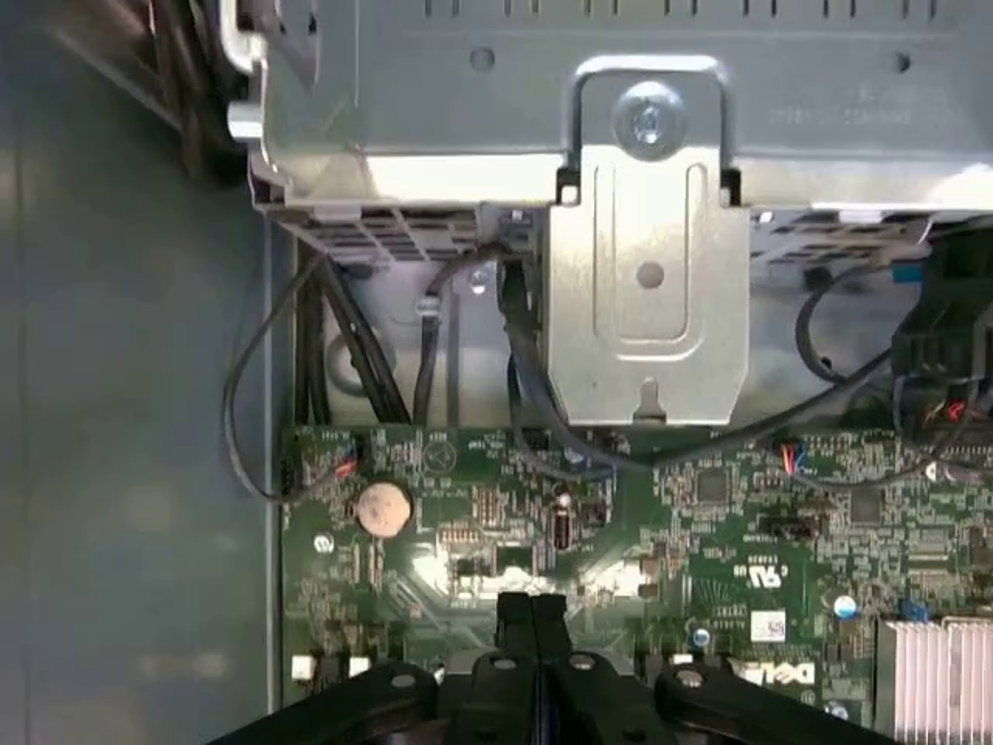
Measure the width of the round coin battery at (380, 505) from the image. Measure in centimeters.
2.0 centimeters
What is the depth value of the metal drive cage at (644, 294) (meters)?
0.147 meters
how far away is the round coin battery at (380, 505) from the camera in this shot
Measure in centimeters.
22.6 centimeters
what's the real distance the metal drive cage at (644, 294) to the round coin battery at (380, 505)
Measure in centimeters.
12.9 centimeters
